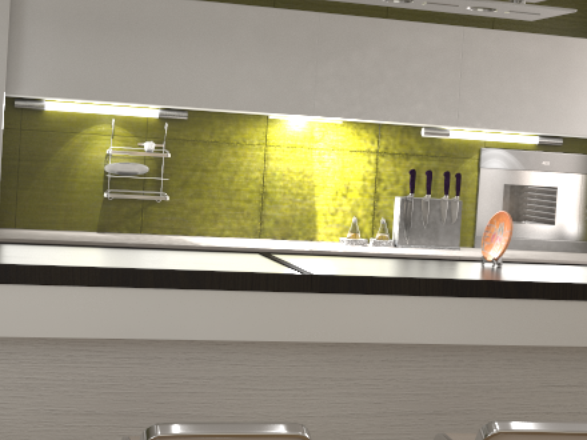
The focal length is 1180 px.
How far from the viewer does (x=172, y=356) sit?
3.53m

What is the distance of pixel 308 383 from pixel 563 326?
31.5 inches

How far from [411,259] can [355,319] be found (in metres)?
0.76

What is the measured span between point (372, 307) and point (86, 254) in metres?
0.90

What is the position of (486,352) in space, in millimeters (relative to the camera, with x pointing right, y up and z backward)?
(617, -424, -3779)

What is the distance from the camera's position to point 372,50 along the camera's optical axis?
494cm

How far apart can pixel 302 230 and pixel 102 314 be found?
2095mm

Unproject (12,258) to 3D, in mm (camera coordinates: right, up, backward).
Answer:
(-797, -107, -3396)

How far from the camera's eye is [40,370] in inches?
135

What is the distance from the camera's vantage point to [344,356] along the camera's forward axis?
12.0ft

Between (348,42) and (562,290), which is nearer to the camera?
(562,290)

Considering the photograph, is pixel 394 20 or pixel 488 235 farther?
pixel 394 20

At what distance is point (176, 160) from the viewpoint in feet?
16.8

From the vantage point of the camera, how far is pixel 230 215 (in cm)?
518

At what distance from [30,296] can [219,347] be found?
62 centimetres

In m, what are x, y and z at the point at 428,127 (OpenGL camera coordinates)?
(0.62, 0.42, -5.38)

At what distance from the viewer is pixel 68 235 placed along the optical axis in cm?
481

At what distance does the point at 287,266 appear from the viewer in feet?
11.9

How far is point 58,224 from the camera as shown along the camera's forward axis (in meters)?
5.01

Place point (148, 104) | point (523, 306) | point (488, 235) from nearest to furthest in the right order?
point (523, 306), point (488, 235), point (148, 104)

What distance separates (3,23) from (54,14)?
0.78 feet

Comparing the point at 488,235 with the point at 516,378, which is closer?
the point at 516,378

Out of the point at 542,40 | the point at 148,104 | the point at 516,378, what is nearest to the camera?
the point at 516,378
